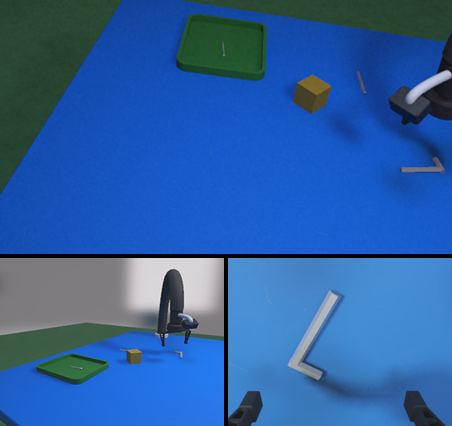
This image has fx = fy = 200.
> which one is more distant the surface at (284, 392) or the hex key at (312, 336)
surface at (284, 392)
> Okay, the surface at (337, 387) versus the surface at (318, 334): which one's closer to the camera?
surface at (318, 334)
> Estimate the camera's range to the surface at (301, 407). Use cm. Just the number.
20.7
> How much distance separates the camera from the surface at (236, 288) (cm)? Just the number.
14.4
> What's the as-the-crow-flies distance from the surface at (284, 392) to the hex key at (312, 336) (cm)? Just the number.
7.9
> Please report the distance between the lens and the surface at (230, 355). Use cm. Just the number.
17.6
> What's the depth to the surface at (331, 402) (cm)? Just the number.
20.0
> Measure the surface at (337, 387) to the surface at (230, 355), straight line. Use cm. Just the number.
10.4
